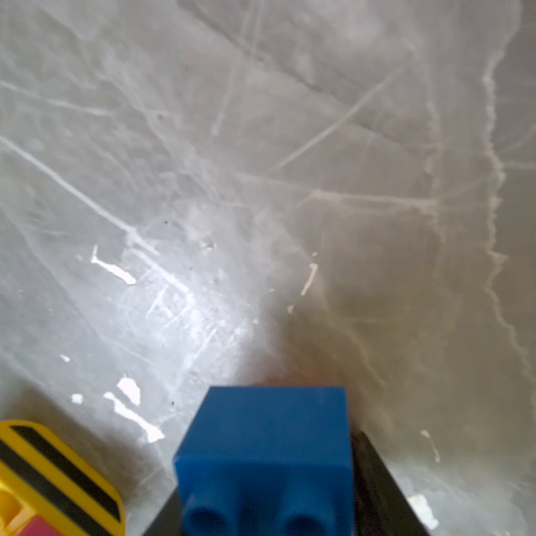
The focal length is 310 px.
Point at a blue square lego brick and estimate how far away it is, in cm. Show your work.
Position in the image: (264, 469)
Edge pixels: (175, 466), (352, 466)
Apparent size = 352 - 175 = 177 px
True size ≈ 3.7 cm
Distance = focal length · true size / apparent size = 310 · 3.7 / 177 = 6.5 cm
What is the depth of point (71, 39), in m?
0.073
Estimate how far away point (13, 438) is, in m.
0.104
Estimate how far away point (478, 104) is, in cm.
6.6
